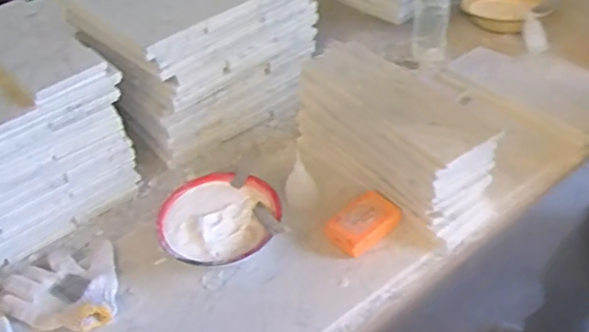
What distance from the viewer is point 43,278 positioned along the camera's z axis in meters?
0.741

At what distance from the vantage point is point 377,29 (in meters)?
1.232

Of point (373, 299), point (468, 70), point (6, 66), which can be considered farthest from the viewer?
point (468, 70)

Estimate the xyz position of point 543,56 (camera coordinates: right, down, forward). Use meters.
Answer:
(0.471, -0.206, 1.053)

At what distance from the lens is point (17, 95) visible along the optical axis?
73.5cm

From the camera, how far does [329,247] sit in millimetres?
749

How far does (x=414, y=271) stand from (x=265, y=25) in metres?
0.454

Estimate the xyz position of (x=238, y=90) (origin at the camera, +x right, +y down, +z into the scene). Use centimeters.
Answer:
(-9.4, -12.7, 93.5)

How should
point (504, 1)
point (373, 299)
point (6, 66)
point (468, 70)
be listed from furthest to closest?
1. point (504, 1)
2. point (468, 70)
3. point (6, 66)
4. point (373, 299)

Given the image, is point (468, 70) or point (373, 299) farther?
point (468, 70)

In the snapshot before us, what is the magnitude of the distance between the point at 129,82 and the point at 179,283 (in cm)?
36.7

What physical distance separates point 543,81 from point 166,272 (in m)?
0.721

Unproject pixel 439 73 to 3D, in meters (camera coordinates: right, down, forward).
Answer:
(0.266, -0.170, 1.027)

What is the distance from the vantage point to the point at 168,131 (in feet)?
2.875

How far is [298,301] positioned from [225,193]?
0.635ft

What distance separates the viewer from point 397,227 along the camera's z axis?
0.772 m

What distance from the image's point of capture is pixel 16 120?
2.341ft

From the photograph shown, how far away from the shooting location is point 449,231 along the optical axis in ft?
2.436

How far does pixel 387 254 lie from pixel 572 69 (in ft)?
1.829

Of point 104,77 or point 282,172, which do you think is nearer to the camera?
point 104,77

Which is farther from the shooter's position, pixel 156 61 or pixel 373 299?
pixel 156 61

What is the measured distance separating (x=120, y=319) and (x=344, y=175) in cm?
37.2

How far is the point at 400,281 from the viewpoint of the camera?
28.67 inches
